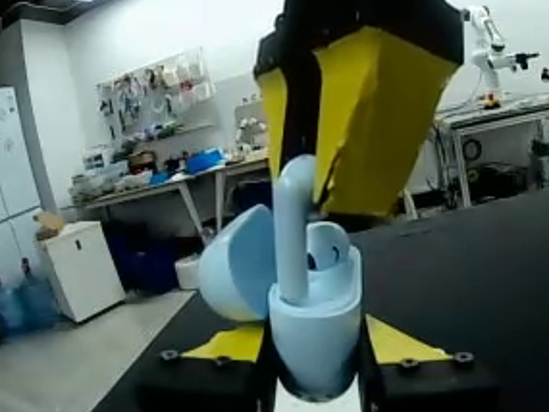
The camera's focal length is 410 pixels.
> Camera distance of the pale earbud seen at 291,212?
0.3 ft
> Camera distance of the light blue earbud case seen at 316,314?
0.3 ft
> Camera distance of pixel 276,79?
0.4 ft
> Camera distance of pixel 89,6?
11.0 ft
> Camera distance of pixel 390,147?
0.3 ft
> Camera distance of pixel 76,272?
8.2 ft
